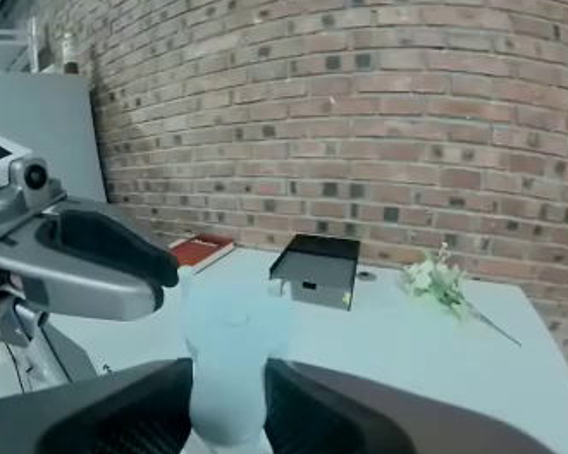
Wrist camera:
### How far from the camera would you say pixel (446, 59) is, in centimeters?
56.1 centimeters.

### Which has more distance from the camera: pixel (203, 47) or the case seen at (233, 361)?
Pixel (203, 47).

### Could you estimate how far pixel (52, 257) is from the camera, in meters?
0.106 meters.

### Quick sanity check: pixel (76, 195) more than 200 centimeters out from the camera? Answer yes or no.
No.

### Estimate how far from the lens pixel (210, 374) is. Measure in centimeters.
9.5 centimeters.

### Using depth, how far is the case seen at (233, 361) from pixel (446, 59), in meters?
0.795 meters.

